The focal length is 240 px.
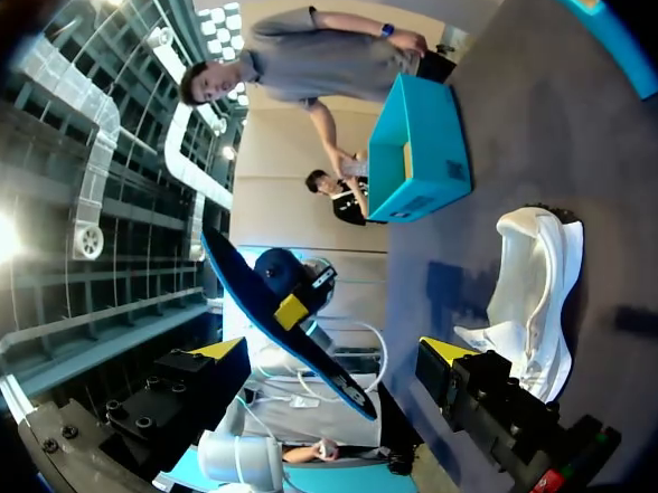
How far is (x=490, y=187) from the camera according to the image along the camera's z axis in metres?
0.352

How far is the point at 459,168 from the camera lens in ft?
1.354

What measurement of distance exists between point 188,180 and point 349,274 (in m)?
4.151

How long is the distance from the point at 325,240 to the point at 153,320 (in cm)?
471.7

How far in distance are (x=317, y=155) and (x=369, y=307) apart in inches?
59.00

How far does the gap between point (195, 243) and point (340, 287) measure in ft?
14.847

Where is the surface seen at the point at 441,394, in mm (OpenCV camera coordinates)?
(48, 62, 77)

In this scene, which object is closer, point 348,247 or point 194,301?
point 348,247

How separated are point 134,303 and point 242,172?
409.4cm

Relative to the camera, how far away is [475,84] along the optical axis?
343 mm

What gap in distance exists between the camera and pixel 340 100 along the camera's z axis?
201.4 centimetres

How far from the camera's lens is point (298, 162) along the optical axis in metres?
2.095

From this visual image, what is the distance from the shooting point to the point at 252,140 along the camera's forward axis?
6.797 ft

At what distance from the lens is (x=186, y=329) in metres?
4.869

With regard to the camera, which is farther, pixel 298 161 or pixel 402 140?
pixel 298 161

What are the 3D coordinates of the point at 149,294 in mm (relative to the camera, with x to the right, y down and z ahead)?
(-4057, 1032, 4101)

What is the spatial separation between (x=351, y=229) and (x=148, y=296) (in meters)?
4.848

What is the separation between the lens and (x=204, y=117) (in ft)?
14.758

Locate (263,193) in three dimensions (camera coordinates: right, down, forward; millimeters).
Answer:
(-601, -486, 2076)

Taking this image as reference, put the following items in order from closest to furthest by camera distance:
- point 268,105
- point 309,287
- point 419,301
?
point 309,287 → point 419,301 → point 268,105

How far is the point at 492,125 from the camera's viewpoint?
12.62 inches

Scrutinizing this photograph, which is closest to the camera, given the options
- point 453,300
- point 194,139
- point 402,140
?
point 453,300

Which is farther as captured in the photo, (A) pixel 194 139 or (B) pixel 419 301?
(A) pixel 194 139
